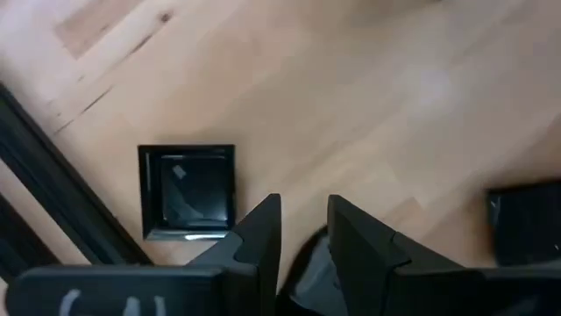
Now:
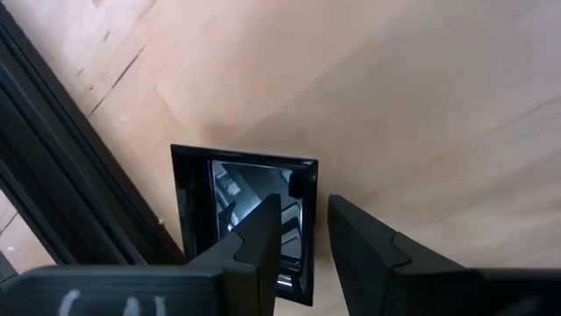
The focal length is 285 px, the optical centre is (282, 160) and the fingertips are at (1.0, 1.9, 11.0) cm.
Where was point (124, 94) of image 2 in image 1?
[92, 118]
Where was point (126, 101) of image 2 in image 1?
[93, 122]
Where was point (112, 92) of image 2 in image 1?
[80, 117]
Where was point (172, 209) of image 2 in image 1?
[127, 203]
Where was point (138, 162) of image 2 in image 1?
[97, 169]
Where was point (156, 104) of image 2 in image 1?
[120, 124]
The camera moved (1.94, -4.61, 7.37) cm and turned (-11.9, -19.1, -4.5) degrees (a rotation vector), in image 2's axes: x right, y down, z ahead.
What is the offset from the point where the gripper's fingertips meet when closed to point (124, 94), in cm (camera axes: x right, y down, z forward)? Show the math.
In image 1: (92, 118)
Lens distortion: small
Corrected for the turn = (92, 118) rotated by (11.9, 19.1, 4.5) degrees = (207, 55)
Shift in x = 207 - 124 = 83 px
Pixels from centre = 207 - 282 = -75 px
Depth = (focal length · move right - pixels from centre · move ahead) / shift = (285 · 1.94 - (-75) · 7.37) / 83 = (552.9 - (-552.75)) / 83 = 1105.65 / 83 = 13.3 cm
Right of the camera = (x - centre x) · depth / focal length = (124 - 282) · 13.3 / 285 = -7.4 cm
Down from the camera = (y - centre y) · depth / focal length = (94 - 160) · 13.3 / 285 = -3.1 cm
Offset = (right, down, depth) - fingertips = (-7.4, -3.1, 13.3) - (1.0, 1.9, 11.0) = (-8.4, -5.0, 2.3) cm
Between the fingers? no
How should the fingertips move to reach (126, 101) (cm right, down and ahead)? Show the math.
In image 1: (93, 122)
Lens distortion: small
Corrected for the turn = (93, 122) rotated by (11.9, 19.1, 4.5) degrees = (208, 59)
Shift in x = 208 - 126 = 82 px
Pixels from centre = 208 - 282 = -74 px
Depth = (focal length · move right - pixels from centre · move ahead) / shift = (285 · 1.94 - (-74) · 7.37) / 82 = (552.9 - (-545.38)) / 82 = 1098.28 / 82 = 13.4 cm
Right of the camera = (x - centre x) · depth / focal length = (126 - 282) · 13.4 / 285 = -7.3 cm
Down from the camera = (y - centre y) · depth / focal length = (101 - 160) · 13.4 / 285 = -2.8 cm
Offset = (right, down, depth) - fingertips = (-7.3, -2.8, 13.4) - (1.0, 1.9, 11.0) = (-8.3, -4.7, 2.4) cm
Between the fingers? no
